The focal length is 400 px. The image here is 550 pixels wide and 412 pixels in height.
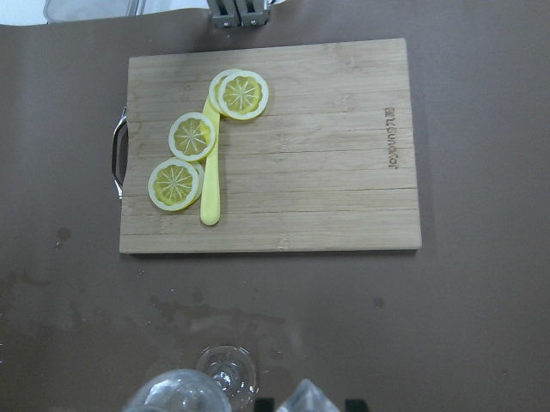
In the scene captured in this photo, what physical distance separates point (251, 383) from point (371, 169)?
10.29 inches

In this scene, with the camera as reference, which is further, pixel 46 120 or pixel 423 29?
pixel 46 120

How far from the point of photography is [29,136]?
501mm

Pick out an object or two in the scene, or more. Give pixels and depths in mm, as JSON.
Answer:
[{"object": "ice cube", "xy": [305, 400], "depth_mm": 173}]

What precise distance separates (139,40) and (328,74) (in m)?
0.25

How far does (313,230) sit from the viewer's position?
1.393 ft

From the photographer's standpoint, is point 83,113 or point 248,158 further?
point 83,113

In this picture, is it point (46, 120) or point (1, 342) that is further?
point (46, 120)

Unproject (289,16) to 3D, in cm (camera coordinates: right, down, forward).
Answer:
(1.6, -22.9, 48.3)

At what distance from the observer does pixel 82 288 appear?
1.507 ft

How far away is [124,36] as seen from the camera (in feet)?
1.67

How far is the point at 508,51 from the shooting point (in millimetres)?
451

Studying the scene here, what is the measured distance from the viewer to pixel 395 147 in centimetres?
42.9

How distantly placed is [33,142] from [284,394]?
0.43m

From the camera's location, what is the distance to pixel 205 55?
0.47m

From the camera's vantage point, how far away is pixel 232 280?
442 mm

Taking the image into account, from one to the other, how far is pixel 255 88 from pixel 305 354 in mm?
297

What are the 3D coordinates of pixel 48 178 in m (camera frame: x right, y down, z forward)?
(-0.280, -0.033, 0.488)
